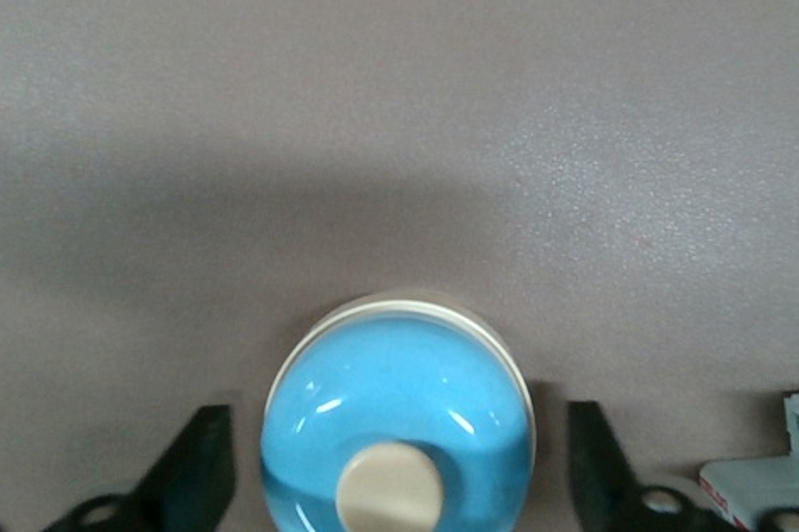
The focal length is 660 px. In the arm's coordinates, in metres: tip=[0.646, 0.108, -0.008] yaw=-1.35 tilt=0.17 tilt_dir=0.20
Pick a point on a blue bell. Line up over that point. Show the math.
Blue bell: pixel (398, 412)
Where the gripper would land: (399, 422)
Offset right in the image ≈ 0.002 m
Offset up in the image ≈ 0.014 m
Image right, in the arm's axes = (cos(yaw), sin(yaw)) = (cos(-1.35), sin(-1.35)) = (0.219, -0.976)
Image up, in the arm's axes = (-sin(yaw), cos(yaw)) = (0.976, 0.219)
Move = offset right × image right + offset up × image up = 0.002 × (0.219, -0.976) + 0.014 × (0.976, 0.219) = (0.014, 0.001) m
New position = tip + move = (0.646, 0.108) + (0.014, 0.001) = (0.660, 0.109) m
Length of the move = √(0.014² + 0.001²) = 0.014 m
Lined up to begin with (within 0.02 m)? 0.014 < 0.02, so yes
